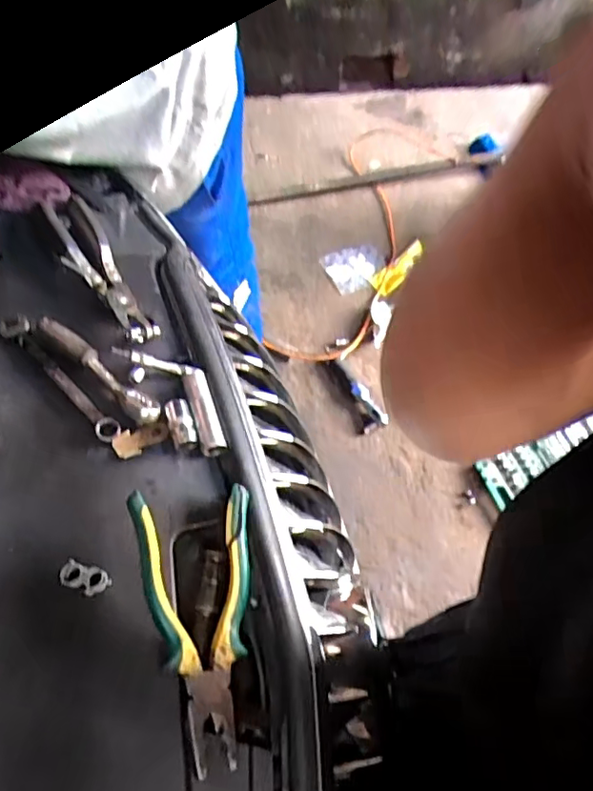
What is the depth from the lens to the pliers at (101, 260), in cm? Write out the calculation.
Opposite edges: (65, 203), (145, 343)
Real size parallel to the image plane ≈ 16.1 cm
Size in pixels = √((145 − 65)² + (343 − 203)²) = 161 px
Focal length ≈ 580 px
Distance from the camera = focal length × real size ÷ size in pixels = 580 × 16.1 ÷ 161 = 58.0 cm
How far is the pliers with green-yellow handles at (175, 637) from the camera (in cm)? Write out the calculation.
Opposite edges: (239, 485), (200, 779)
Real size parallel to the image plane ≈ 21.2 cm
Size in pixels = √((239 − 200)² + (779 − 485)²) = 297 px
Distance from the camera = focal length × real size ÷ size in pixels = 580 × 21.2 ÷ 297 = 41.4 cm
